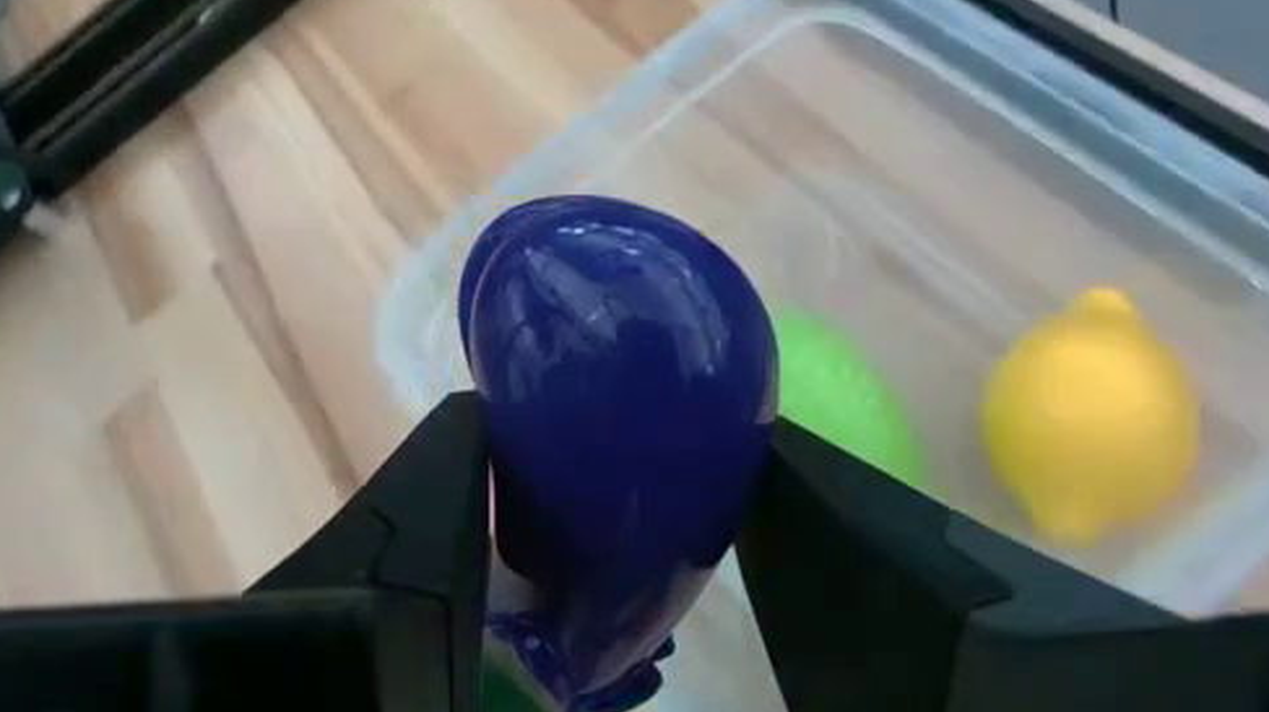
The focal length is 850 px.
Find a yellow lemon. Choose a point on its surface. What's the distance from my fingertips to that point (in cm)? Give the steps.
Where the fingertips would meet: at (608, 439), depth ≈ 10.9 cm
Yellow lemon: at (1090, 401), depth ≈ 18.9 cm
Forward = object depth - fingertip depth = 18.9 - 10.9 = 8.0 cm
Right of the fingertips ≈ 11.7 cm
Down from the fingertips ≈ 0.5 cm
Total distance = √(forward² + right² + down²) = √(8.0² + 11.7² + 0.5²) = 14.2 cm
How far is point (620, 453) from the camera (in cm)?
8.5
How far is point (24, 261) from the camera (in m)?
0.396
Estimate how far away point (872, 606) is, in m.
0.072
